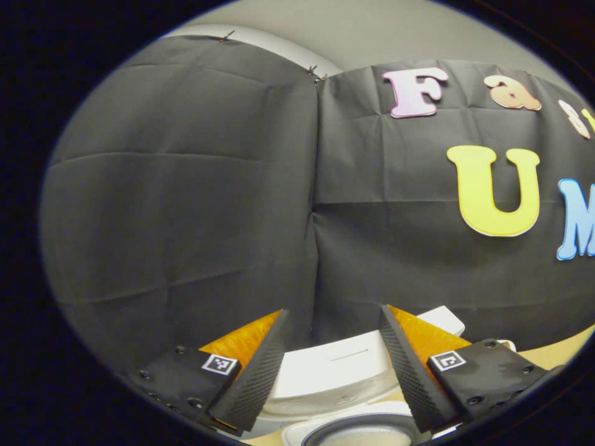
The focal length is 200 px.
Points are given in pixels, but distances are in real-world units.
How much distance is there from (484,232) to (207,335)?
2.970 ft

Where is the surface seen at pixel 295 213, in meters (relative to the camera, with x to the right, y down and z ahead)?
(-0.009, -0.041, 0.740)

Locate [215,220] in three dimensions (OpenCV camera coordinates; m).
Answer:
(-0.238, -0.010, 0.542)

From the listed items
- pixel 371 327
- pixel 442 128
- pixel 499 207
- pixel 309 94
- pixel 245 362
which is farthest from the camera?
pixel 309 94

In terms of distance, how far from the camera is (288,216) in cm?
71.7

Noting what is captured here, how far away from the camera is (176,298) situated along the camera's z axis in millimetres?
435

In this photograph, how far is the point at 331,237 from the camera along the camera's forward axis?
0.736 meters

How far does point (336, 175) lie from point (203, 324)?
75.6cm

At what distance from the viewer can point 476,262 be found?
39.6 centimetres

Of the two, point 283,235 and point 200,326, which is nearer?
point 200,326

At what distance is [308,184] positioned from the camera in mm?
788

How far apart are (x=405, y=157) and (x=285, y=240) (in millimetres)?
532

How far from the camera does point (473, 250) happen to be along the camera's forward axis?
0.404 m

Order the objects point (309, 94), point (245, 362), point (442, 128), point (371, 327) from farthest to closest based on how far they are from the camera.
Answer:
point (309, 94) → point (371, 327) → point (442, 128) → point (245, 362)

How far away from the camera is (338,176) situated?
0.732m

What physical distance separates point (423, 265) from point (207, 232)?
0.653m

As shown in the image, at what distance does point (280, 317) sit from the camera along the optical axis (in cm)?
13.5

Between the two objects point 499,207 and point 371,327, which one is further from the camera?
point 371,327

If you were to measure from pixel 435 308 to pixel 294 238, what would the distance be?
0.584 metres

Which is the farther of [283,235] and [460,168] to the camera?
[283,235]

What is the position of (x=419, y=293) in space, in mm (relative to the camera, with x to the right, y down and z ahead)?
(386, 264, 513)

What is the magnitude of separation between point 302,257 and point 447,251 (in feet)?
1.696

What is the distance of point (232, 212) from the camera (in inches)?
22.69
